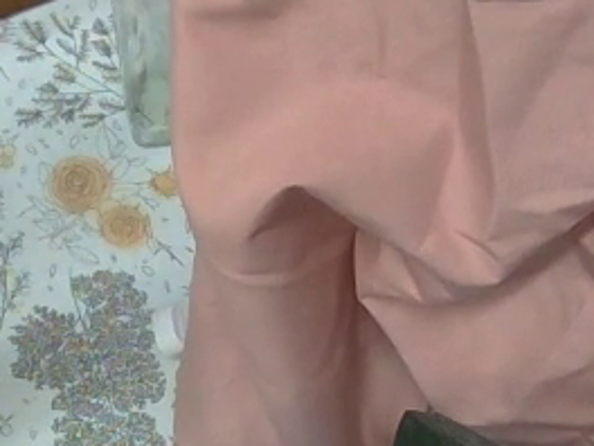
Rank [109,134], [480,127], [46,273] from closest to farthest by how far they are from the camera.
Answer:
[480,127], [46,273], [109,134]

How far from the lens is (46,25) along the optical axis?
648 mm

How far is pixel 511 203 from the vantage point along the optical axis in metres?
0.29

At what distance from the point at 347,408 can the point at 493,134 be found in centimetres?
16.0

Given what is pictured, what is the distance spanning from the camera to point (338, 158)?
303mm

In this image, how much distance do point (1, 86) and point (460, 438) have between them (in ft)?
1.80

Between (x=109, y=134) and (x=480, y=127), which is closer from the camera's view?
(x=480, y=127)

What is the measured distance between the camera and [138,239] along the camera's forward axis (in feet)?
1.92

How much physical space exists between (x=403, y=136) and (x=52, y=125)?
36.5cm

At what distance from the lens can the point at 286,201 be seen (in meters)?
0.31

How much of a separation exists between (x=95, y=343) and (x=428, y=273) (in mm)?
287

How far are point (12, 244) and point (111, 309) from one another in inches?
2.97

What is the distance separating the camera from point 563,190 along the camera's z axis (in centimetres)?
28.3

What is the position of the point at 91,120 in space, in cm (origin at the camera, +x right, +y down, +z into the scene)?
(-13.3, -6.5, 61.8)

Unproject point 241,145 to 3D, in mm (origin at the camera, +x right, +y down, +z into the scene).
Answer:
(-18, -24, 311)

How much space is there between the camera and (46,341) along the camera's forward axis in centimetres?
54.9

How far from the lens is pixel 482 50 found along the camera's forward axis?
0.27 m

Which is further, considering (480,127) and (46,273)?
(46,273)

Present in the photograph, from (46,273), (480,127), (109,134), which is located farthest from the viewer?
(109,134)

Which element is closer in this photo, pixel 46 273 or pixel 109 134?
pixel 46 273

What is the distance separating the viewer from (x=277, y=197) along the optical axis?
0.30m

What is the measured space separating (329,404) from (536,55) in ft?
0.57

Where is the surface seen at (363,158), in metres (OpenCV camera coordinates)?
(0.018, -0.019, 0.303)
